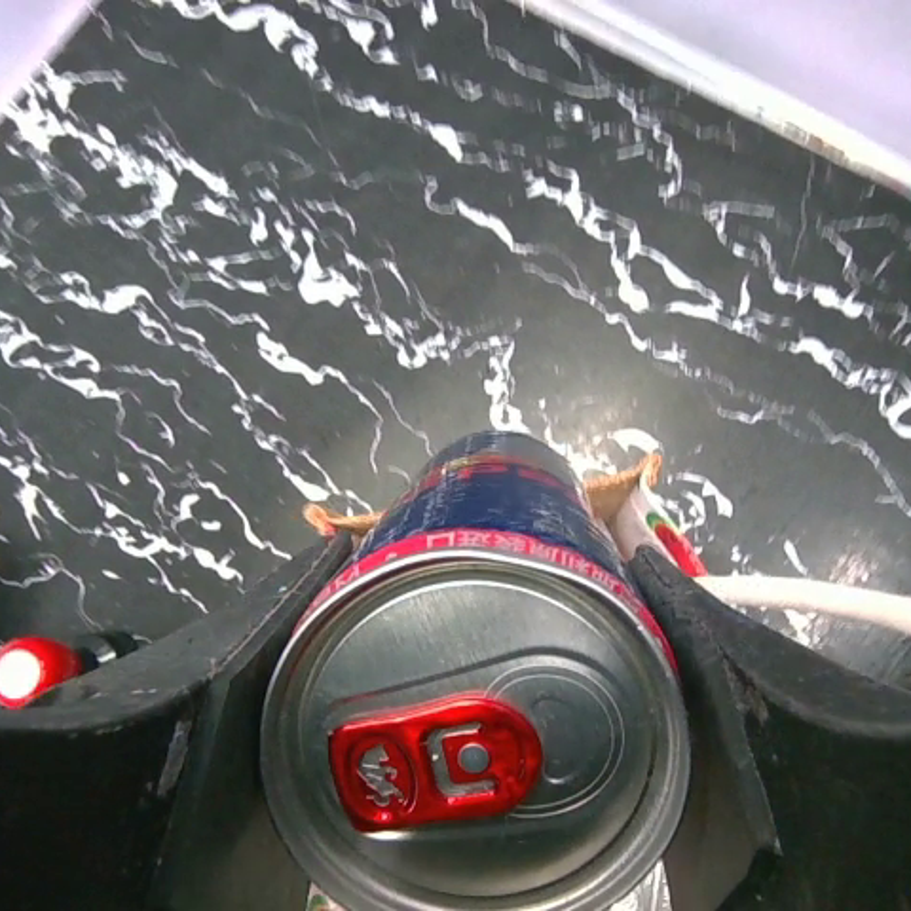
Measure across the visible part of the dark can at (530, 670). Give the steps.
Actual size ≈ 4.9 cm
Endpoints: (276, 670), (672, 670)
Size in the image = 672 - 276 = 396 px
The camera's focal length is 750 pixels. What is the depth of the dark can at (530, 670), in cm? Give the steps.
Distance from the camera = focal length · actual size / size in the image = 750 · 4.9 / 396 = 9.3 cm
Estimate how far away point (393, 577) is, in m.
0.09
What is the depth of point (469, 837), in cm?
9.2
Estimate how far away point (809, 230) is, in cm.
44.0
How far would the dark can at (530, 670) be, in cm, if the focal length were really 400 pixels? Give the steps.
Distance from the camera = focal length · actual size / size in the image = 400 · 4.9 / 396 = 4.9 cm
